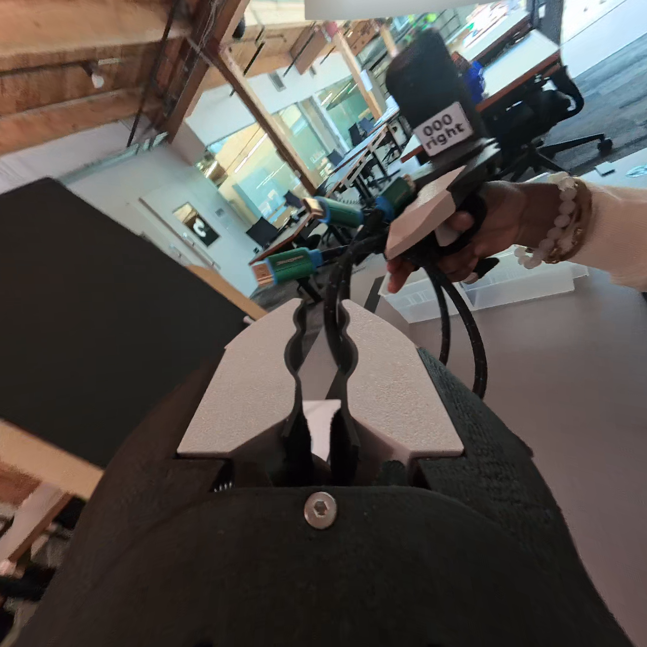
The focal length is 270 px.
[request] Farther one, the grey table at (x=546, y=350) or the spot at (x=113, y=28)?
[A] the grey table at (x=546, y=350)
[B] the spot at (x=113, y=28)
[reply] B
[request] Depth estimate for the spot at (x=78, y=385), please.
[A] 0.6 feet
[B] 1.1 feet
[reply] B
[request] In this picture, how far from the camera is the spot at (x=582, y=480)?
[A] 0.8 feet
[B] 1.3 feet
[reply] A
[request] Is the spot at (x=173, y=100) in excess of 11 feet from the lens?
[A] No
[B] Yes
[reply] B
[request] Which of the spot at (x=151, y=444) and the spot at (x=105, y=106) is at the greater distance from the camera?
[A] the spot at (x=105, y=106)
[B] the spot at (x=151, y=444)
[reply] A
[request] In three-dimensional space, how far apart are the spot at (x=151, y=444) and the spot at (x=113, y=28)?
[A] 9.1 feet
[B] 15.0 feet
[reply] B
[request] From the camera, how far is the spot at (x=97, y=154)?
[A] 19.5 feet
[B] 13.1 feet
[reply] B
